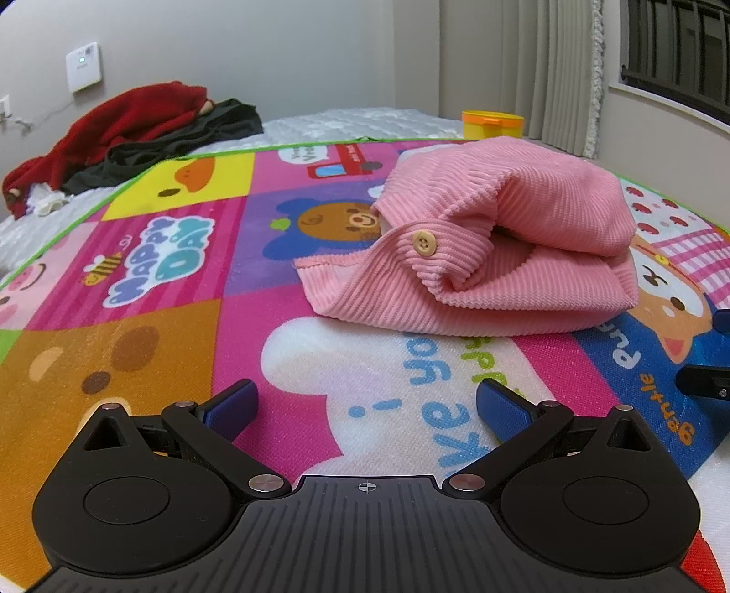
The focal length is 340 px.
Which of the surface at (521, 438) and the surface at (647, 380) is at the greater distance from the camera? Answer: surface at (647, 380)
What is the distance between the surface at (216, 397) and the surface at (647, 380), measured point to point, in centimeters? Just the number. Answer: 21.2
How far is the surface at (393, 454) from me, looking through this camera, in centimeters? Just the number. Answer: 12.5
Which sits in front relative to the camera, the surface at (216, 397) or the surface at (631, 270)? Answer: surface at (216, 397)
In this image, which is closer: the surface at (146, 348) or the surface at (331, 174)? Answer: surface at (146, 348)
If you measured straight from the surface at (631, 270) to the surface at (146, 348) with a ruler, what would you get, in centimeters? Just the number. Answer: 28.8
